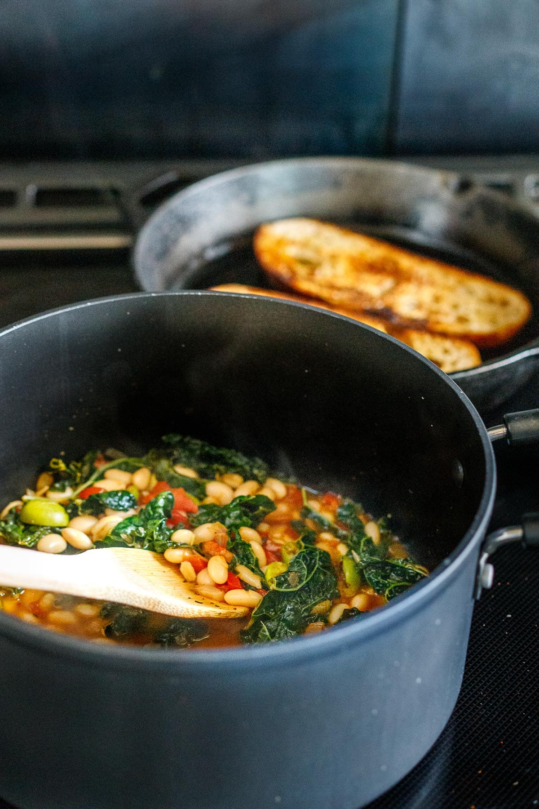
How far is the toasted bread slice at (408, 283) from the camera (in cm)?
68.3
